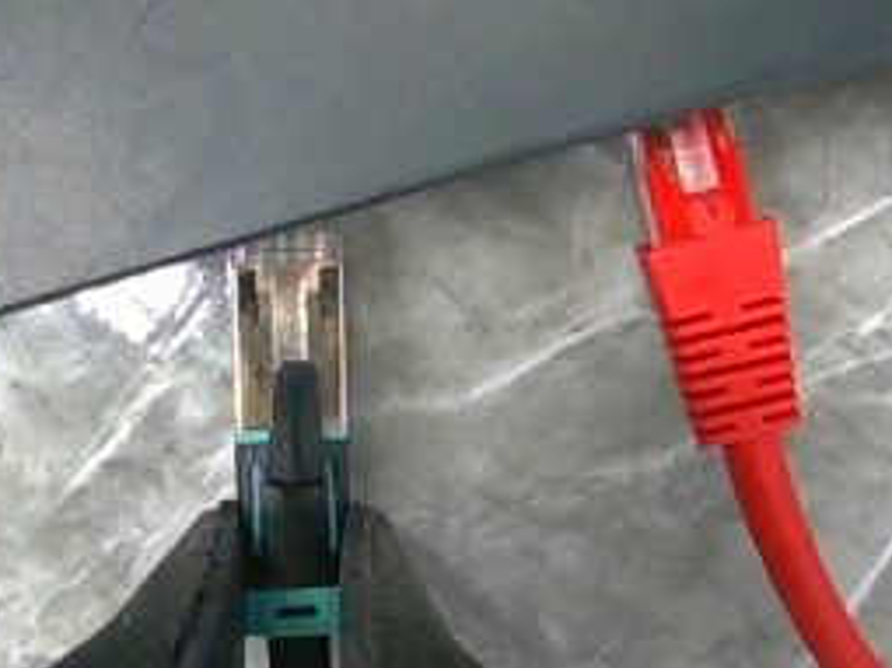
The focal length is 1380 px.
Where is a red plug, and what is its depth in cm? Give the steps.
Pixel: (715, 250)
Endpoints: (653, 293), (782, 261)
Size in the image = sqrt((782 - 653)^2 + (293 - 261)^2) = 133 px
True size: about 1.3 cm
Depth = focal length * true size / size in the image = 1380 * 1.3 / 133 = 13.5 cm
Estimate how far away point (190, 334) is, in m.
0.160
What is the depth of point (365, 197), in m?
0.123
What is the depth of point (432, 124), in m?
0.122
